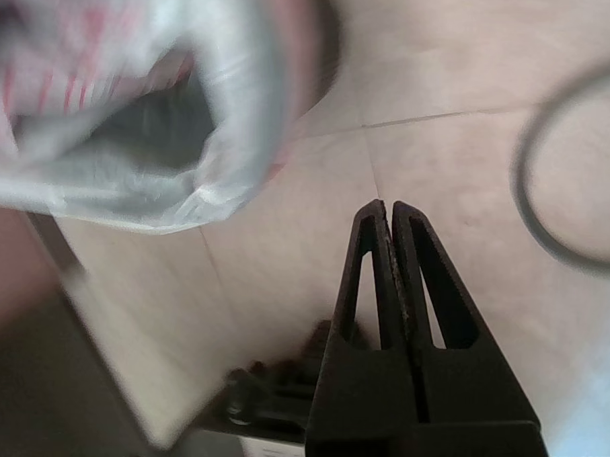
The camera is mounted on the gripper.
Prompt: Would you say the spot at (551, 214) is behind the spot at (48, 253), depth-wise, from the camera's view?
Response: no

Prompt: I'd like to know the distance between the spot at (256, 143) and the spot at (458, 181).
Response: 0.304 m

Prompt: The spot at (301, 283) is how far from the camera?
Response: 0.675 m

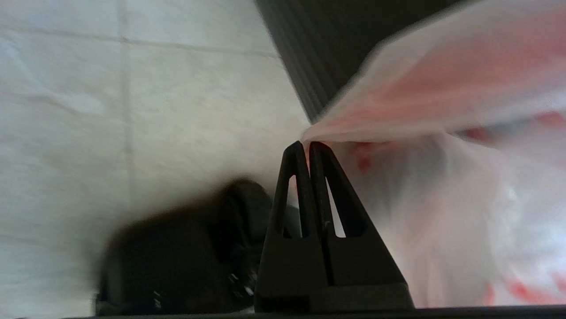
Prompt: Would you say the spot at (275, 165) is behind the spot at (204, 292), depth-wise, from the camera's view?
Response: yes

Prompt: I'd like to know the distance between the spot at (204, 292) and the spot at (242, 200).
Response: 0.175 m

Prompt: The spot at (94, 202) is how far from the camera?
Response: 0.497 m

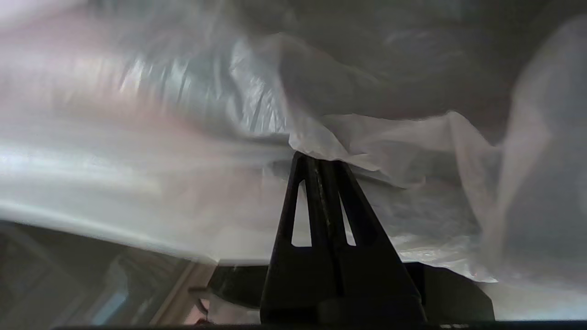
Prompt: Would you say the spot at (182, 278) is behind the spot at (228, 280), depth-wise, from the camera's view?
Response: yes

Prompt: I'd like to know the distance between the spot at (171, 280) and the spot at (228, 280).
Response: 0.604 m

Prompt: The spot at (171, 280) is how far from the camera?
Response: 0.928 m

